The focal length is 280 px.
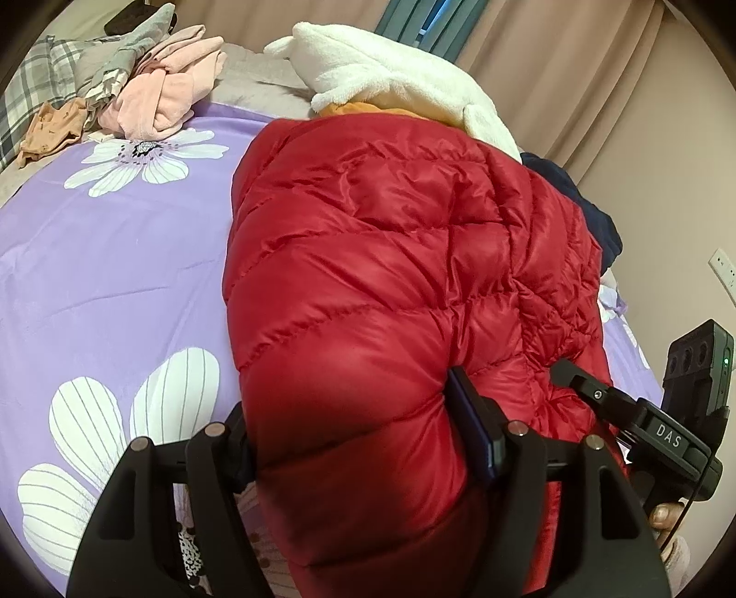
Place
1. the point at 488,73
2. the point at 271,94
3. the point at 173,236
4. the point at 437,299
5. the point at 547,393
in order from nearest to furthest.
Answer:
the point at 437,299 → the point at 547,393 → the point at 173,236 → the point at 271,94 → the point at 488,73

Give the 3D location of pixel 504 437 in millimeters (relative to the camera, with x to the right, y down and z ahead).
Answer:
(41, 41, 71)

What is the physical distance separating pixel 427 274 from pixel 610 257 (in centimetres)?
67.0

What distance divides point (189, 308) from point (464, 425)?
0.19 meters

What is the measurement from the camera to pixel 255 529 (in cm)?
10.3

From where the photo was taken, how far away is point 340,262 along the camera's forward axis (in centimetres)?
9.5

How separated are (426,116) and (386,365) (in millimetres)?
498

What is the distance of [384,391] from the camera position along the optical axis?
8.1 centimetres

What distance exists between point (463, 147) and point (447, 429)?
14.0 centimetres

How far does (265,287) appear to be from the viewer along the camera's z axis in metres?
0.09

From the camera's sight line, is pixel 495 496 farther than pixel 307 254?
No

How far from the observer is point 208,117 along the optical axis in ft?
1.22

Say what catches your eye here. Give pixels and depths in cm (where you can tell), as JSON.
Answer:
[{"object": "purple flowered bed cover", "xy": [114, 276]}, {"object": "plaid pillow", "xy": [27, 92]}, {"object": "red quilted puffer jacket", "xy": [390, 257], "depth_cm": 10.2}, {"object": "navy garment", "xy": [593, 215], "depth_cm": 48.5}, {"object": "white fleece", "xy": [390, 78], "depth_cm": 35.8}, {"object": "wall socket", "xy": [721, 267]}]

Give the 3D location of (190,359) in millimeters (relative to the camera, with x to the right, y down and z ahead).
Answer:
(-115, 38, 154)

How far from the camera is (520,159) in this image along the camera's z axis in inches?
20.86

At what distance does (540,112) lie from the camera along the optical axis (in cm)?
93.0

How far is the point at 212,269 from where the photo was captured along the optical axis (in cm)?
20.5

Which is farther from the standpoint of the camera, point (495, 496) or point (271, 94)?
point (271, 94)
